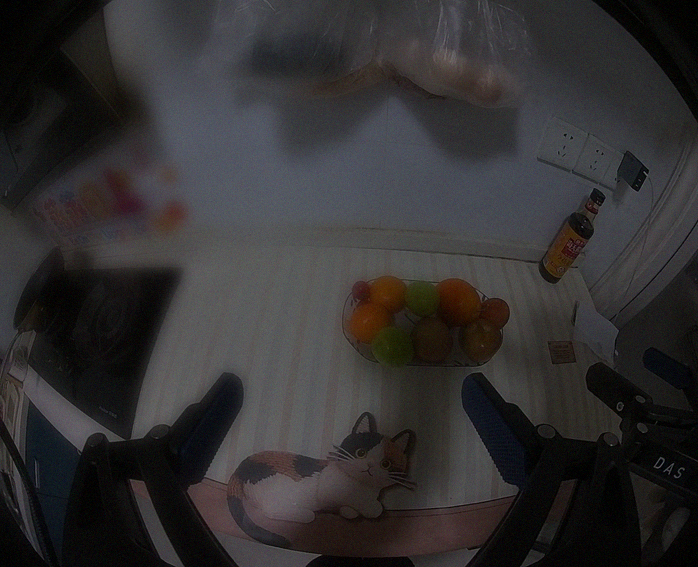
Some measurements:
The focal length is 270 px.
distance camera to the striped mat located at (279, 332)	43 centimetres
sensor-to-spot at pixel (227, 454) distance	32 centimetres
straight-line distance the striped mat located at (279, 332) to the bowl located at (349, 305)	12 centimetres
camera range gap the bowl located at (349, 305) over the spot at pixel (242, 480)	13 centimetres
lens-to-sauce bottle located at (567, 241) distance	39 centimetres
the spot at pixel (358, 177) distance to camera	41 centimetres
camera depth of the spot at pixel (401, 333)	35 centimetres
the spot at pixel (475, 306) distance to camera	37 centimetres
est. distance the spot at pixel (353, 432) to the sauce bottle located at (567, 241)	52 centimetres
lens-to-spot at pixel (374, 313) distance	38 centimetres
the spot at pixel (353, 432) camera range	34 centimetres
